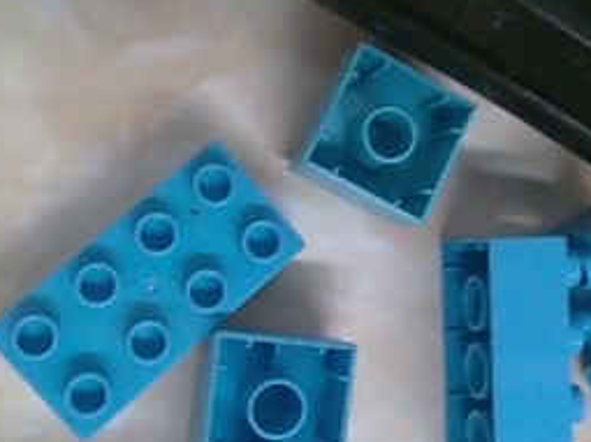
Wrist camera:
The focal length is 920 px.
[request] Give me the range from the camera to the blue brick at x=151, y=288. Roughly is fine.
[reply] 20 centimeters
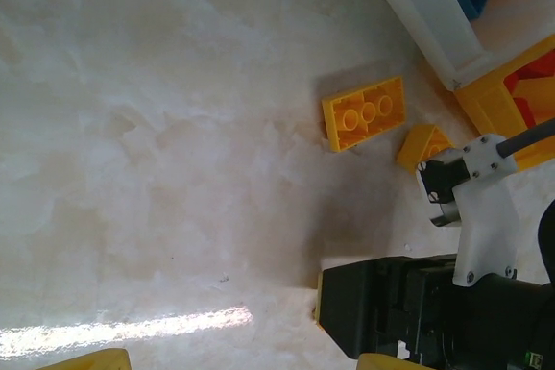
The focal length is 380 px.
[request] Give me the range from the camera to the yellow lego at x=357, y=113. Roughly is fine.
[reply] 24 centimeters
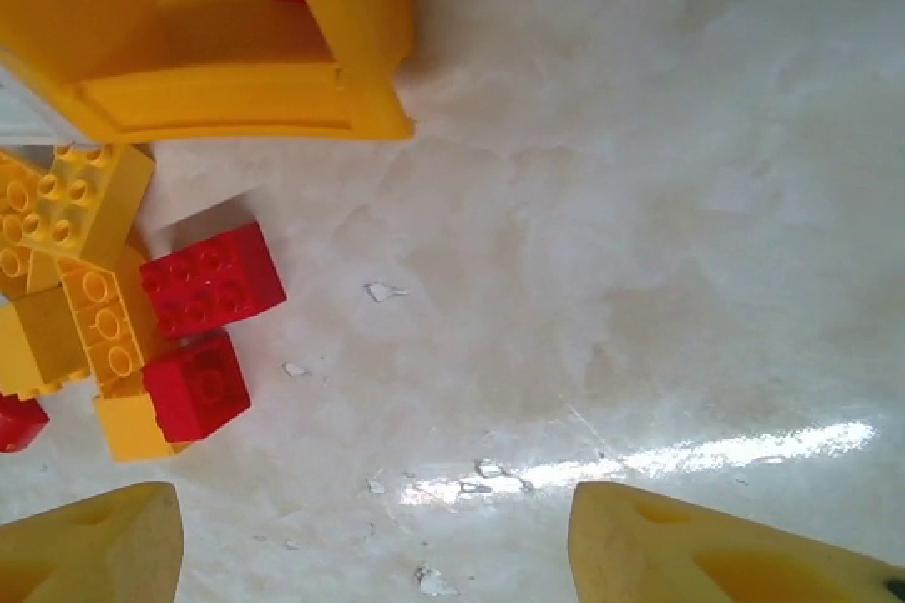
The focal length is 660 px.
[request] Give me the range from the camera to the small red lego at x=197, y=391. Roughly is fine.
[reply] 25 centimeters
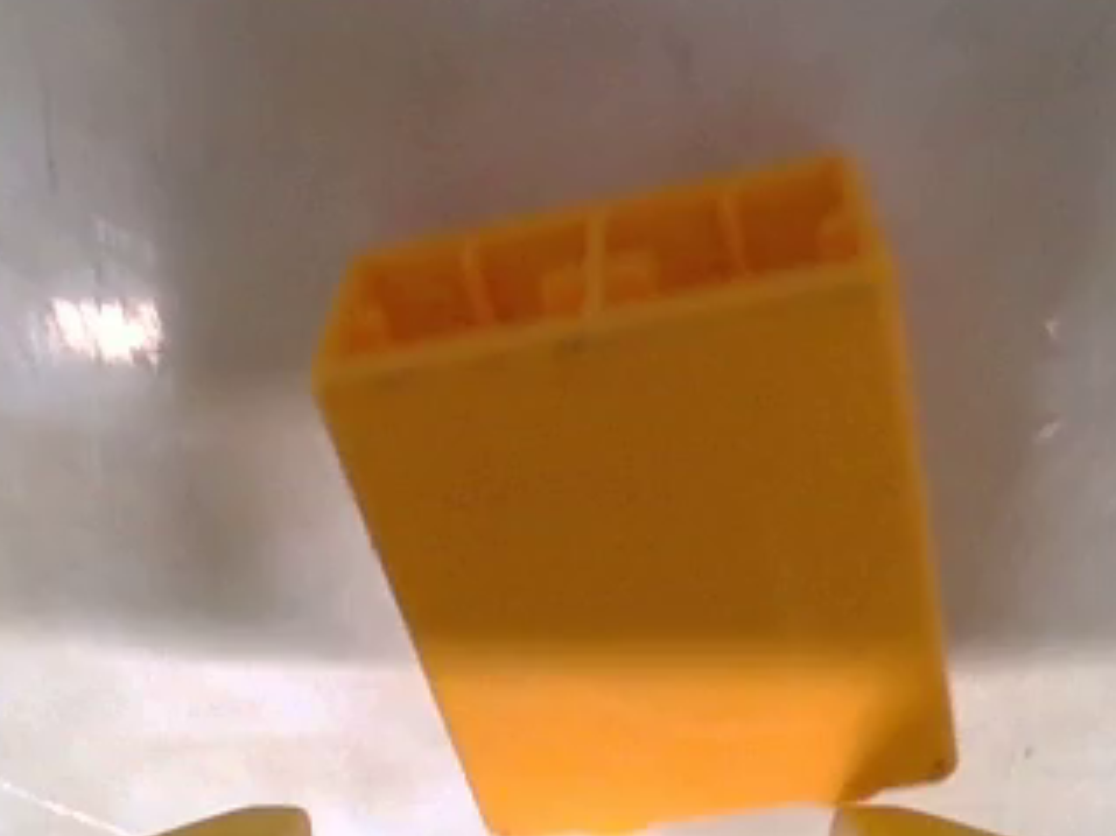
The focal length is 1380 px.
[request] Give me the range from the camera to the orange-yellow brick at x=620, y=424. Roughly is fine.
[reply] 7 centimeters
